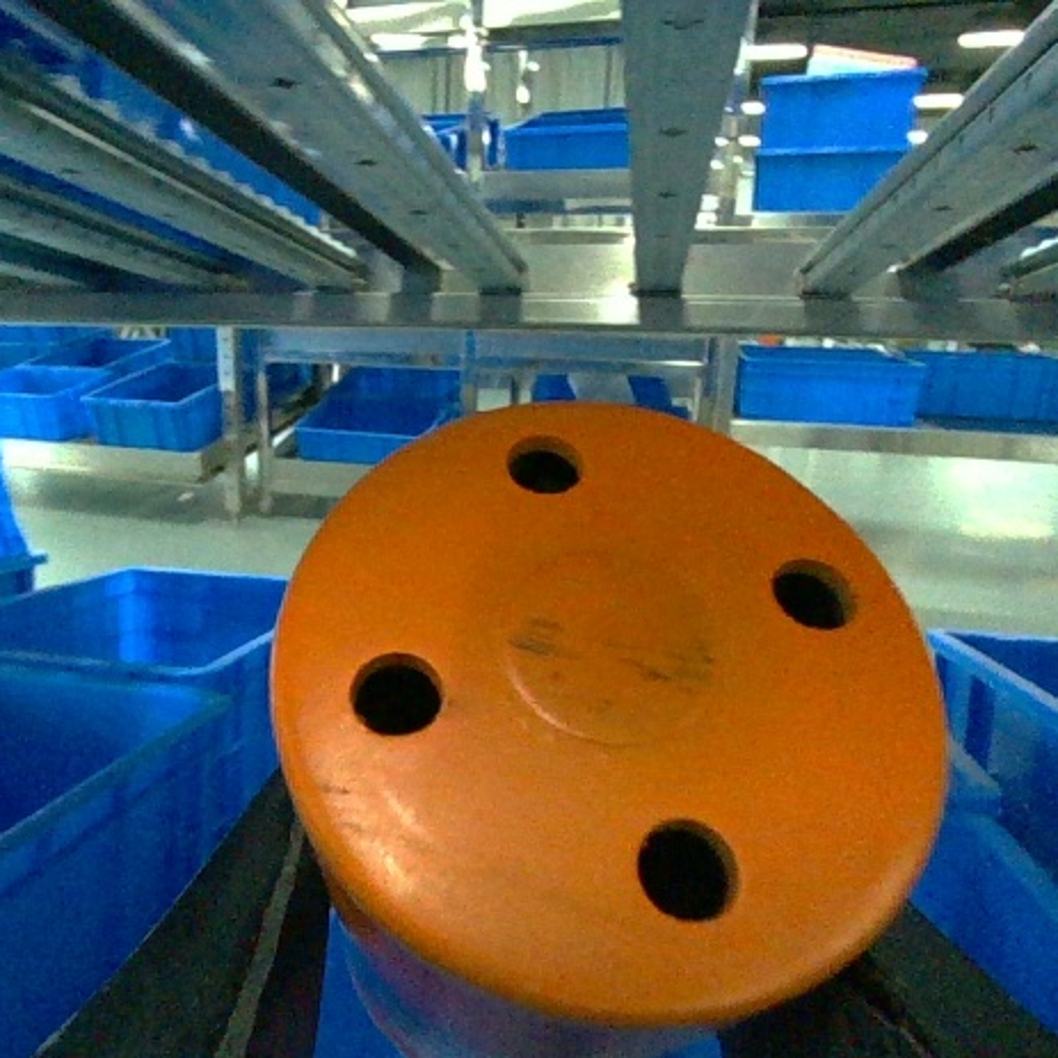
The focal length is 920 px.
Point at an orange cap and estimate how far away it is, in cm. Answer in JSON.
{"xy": [611, 732], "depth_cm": 6.2}
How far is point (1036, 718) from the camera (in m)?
0.69
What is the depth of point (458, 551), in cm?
6.6
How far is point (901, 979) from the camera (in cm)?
6.7
